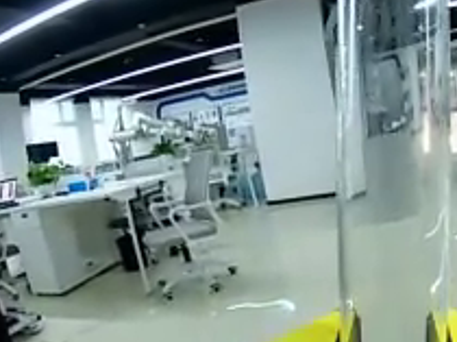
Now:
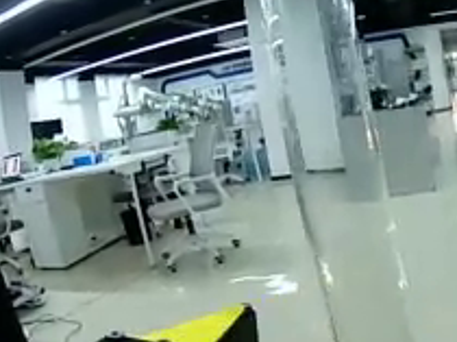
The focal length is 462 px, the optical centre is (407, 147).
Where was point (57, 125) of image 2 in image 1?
[53, 147]
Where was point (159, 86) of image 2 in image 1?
[154, 109]
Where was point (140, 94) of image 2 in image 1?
[134, 119]
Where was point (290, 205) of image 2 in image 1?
[286, 230]
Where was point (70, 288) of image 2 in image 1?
[67, 315]
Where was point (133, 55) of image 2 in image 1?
[128, 78]
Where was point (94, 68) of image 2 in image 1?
[89, 90]
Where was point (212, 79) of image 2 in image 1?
[207, 101]
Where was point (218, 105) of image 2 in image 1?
[213, 129]
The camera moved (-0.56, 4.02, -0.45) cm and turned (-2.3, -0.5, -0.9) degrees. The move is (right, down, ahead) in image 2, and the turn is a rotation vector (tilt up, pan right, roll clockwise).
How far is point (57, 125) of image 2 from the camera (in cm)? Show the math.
Same point in image 1: (53, 147)
Lens distortion: too large to triangulate
Estimated depth ≈ 469.7 cm
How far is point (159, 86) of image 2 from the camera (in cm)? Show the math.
Same point in image 1: (154, 109)
Lens distortion: too large to triangulate
Estimated depth ≈ 486.3 cm
